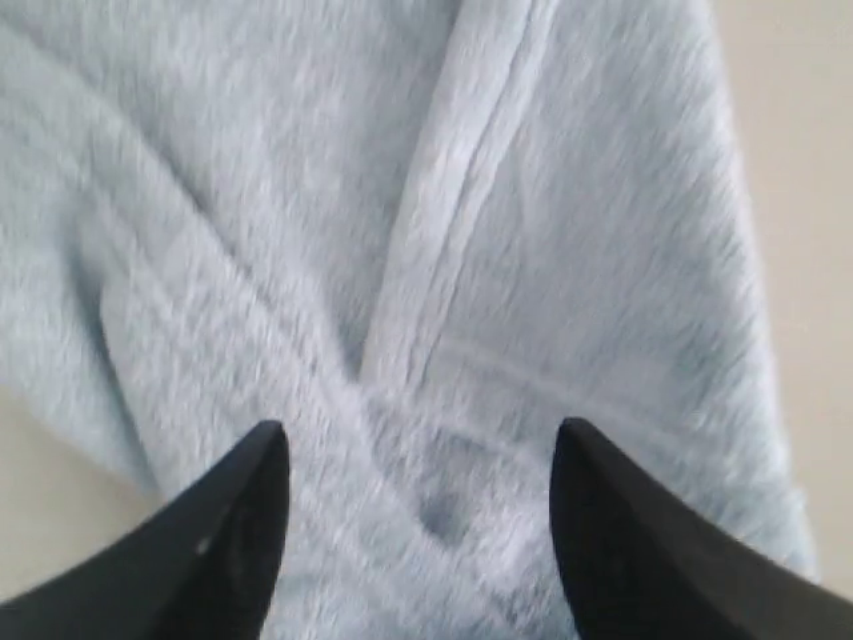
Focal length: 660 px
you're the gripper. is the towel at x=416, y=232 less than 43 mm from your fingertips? No
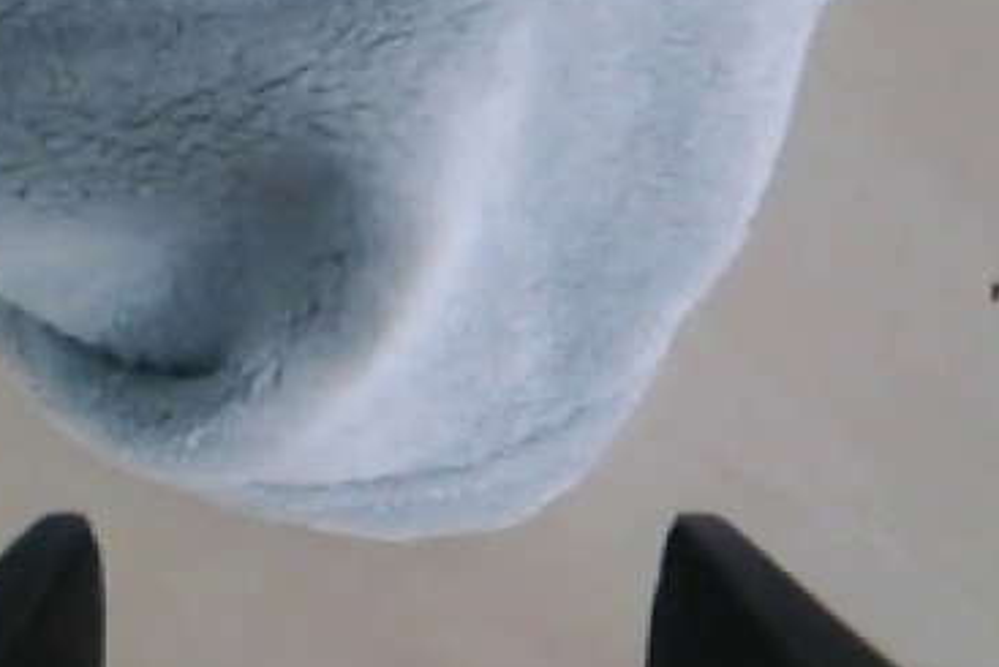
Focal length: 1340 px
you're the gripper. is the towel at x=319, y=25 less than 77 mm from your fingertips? Yes
